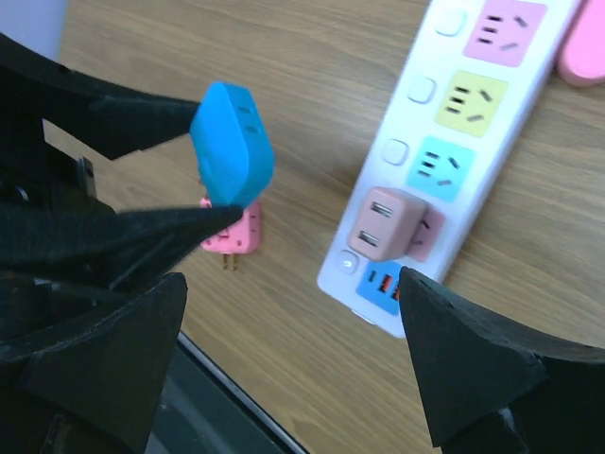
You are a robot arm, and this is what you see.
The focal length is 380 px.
From the camera, which is not to the left of the other, the power strip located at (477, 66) or the pink plug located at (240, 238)?
=> The power strip
To put the pink plug on the opposite side of the power strip in the camera's view, should it be moved left or right?
=> Right
If a horizontal line swept down the image from its top edge, which would it touch first, the power strip or the pink plug?
=> The power strip
Scrolling through this picture from its lower end, which of the power strip or the pink plug do you come across first?
=> The pink plug
If a robot cleared objects in order of distance from the camera, nearest first, would the power strip be cleared before the pink plug?
=> Yes
